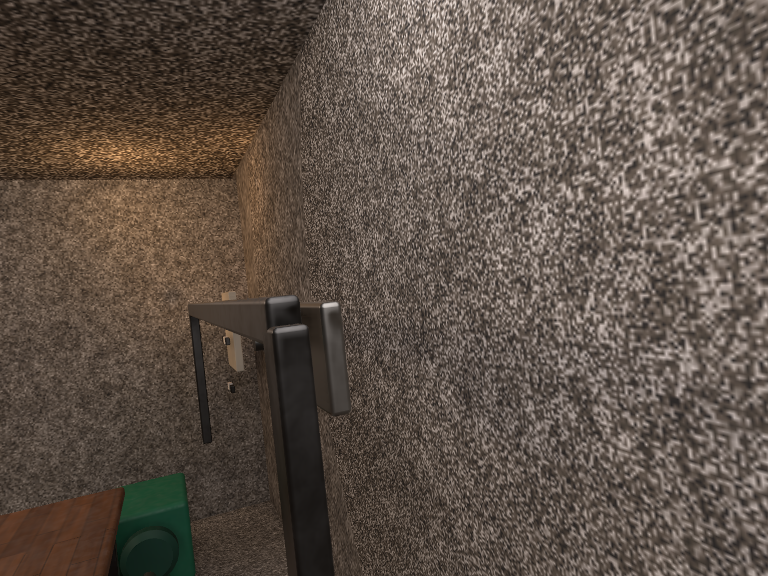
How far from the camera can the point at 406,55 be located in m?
1.143

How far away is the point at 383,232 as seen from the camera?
1356 millimetres

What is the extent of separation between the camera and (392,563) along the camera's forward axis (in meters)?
1.540

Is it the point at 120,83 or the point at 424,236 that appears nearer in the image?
the point at 424,236

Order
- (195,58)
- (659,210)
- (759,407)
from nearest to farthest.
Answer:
(759,407) < (659,210) < (195,58)

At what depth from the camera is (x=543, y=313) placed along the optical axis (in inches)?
32.04

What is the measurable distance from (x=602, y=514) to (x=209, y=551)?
2.932 meters

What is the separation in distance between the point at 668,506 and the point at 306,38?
1.798 meters

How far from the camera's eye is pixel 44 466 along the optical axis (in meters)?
3.077

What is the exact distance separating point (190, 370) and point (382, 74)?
110.53 inches

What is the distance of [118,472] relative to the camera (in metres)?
3.242

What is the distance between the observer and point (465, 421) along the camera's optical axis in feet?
3.502

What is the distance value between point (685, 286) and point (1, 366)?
3.666 meters

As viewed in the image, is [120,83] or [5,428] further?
[5,428]

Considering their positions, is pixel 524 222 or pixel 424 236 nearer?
pixel 524 222

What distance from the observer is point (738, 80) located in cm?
51.4

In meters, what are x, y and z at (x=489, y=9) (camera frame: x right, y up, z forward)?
(0.186, 0.491, 0.861)

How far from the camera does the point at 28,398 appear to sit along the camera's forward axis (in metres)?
3.054

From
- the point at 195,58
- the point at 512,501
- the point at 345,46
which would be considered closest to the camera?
the point at 512,501

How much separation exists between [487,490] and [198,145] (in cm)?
263.3

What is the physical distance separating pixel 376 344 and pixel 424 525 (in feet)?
1.682

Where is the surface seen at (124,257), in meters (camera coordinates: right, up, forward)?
(-1.752, 0.206, 3.298)

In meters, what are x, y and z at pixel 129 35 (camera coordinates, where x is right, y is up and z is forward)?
(-0.866, 0.860, 1.663)
